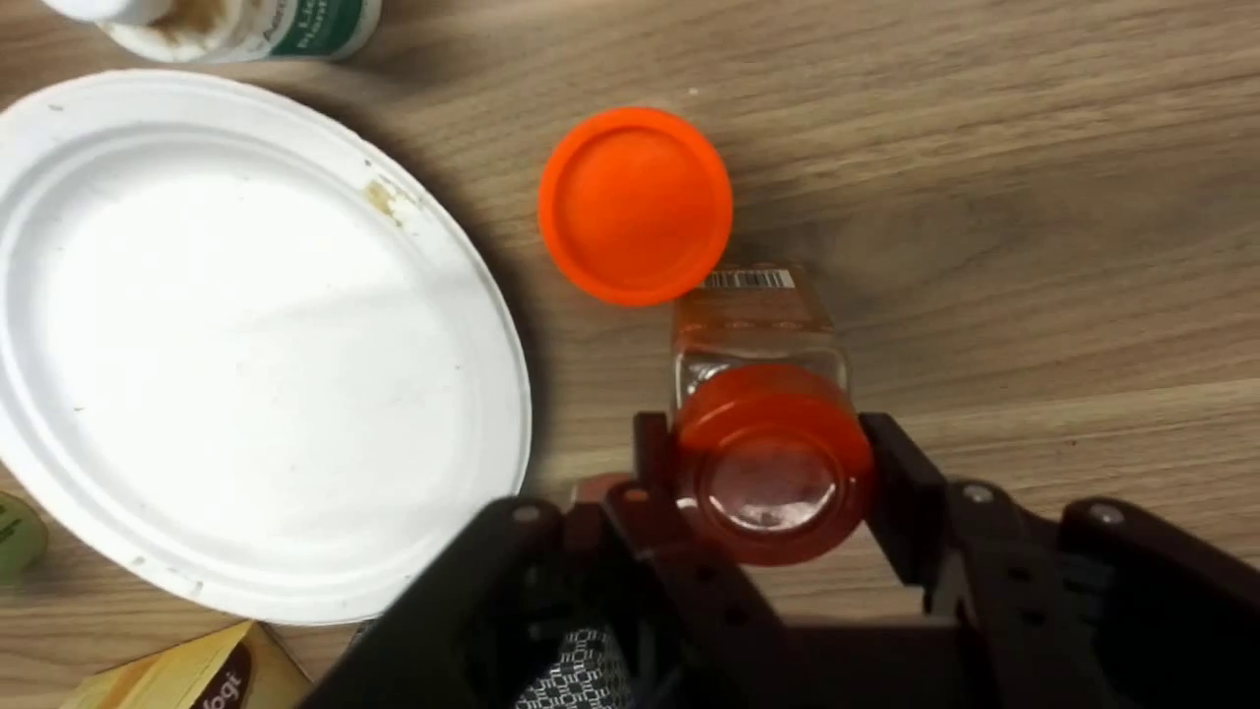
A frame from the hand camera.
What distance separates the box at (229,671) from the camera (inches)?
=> around 12.2 inches
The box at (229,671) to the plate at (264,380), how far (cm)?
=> around 13.2 centimetres
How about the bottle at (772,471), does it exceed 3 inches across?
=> no
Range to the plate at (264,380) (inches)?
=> around 11.1 inches
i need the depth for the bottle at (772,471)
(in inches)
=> around 5.9 inches
